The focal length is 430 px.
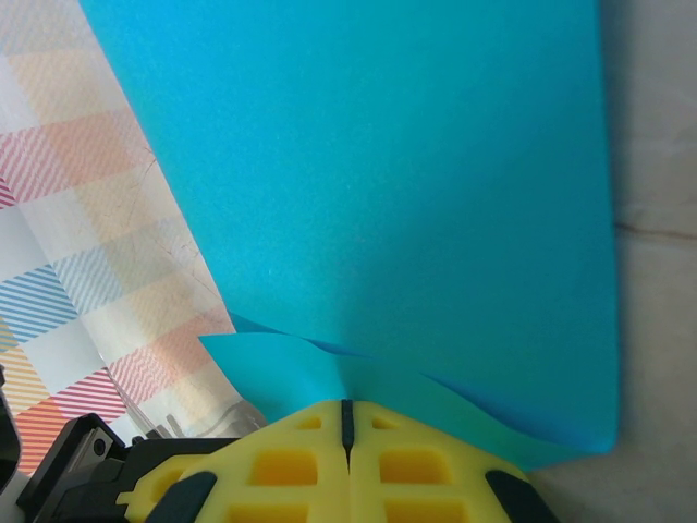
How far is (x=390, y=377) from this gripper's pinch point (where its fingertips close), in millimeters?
21

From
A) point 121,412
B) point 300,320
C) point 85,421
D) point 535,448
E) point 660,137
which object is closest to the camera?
point 660,137

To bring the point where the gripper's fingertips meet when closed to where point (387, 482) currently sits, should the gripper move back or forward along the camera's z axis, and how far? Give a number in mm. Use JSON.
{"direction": "back", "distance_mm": 22}

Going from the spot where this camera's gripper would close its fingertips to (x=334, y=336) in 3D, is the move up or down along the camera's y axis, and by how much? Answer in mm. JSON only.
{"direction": "up", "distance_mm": 20}

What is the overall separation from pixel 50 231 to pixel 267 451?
16.36 inches

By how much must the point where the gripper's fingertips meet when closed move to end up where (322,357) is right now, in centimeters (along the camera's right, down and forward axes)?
(-0.6, -1.4, 0.2)

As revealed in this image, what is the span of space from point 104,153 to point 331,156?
0.413 feet

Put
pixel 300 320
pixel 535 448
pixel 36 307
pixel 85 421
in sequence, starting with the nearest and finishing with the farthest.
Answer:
pixel 535 448, pixel 300 320, pixel 85 421, pixel 36 307

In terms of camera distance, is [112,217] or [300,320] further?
[112,217]

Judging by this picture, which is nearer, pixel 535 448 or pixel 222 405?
pixel 535 448

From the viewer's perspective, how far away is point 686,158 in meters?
0.034

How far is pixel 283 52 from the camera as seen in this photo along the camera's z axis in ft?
0.202

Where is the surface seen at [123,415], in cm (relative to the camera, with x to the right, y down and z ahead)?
(-34.7, 24.1, 66.9)

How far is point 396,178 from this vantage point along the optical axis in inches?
2.23

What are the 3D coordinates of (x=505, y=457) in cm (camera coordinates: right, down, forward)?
(2.5, 3.0, 6.6)

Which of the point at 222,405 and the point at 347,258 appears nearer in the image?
the point at 347,258

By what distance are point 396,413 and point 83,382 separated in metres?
0.692

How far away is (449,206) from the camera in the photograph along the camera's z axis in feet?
0.172

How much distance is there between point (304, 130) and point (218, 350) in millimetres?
80

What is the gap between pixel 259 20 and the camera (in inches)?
2.43

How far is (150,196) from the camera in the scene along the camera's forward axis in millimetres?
136

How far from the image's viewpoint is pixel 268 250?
0.296ft

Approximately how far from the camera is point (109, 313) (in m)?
0.333

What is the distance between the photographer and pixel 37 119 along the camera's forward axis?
0.709 feet

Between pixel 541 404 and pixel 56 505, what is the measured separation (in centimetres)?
13.9

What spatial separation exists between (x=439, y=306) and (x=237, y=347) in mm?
74

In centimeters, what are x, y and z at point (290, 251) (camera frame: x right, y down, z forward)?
(-1.0, -0.2, 8.4)
